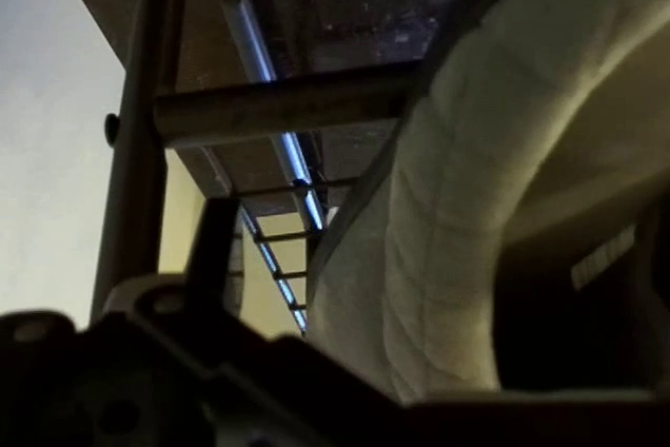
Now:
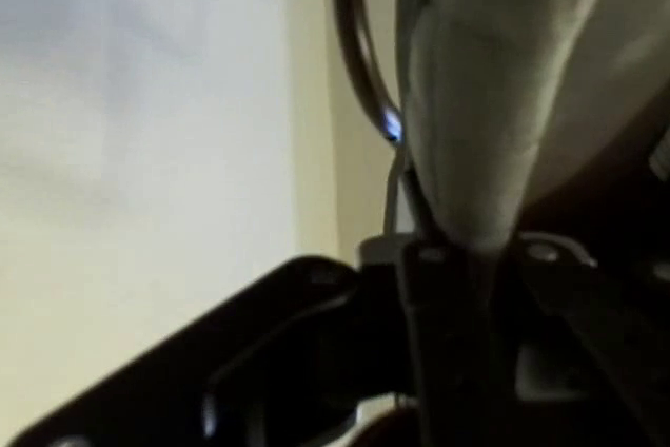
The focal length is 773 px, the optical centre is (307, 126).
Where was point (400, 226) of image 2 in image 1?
on the gripper
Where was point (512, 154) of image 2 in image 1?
moved
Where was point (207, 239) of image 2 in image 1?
out of view
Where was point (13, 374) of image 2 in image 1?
out of view
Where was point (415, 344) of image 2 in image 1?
on the gripper
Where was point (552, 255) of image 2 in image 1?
on the gripper
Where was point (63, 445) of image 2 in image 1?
on the gripper
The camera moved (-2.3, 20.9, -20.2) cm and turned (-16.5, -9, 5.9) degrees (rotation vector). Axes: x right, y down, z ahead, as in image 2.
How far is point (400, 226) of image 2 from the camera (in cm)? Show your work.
In image 1: it moves with the camera, so can't triangulate
Estimated depth ~ 15.9 cm
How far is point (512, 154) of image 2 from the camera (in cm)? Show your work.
In image 1: it moved, so can't triangulate
Estimated depth ~ 12.8 cm
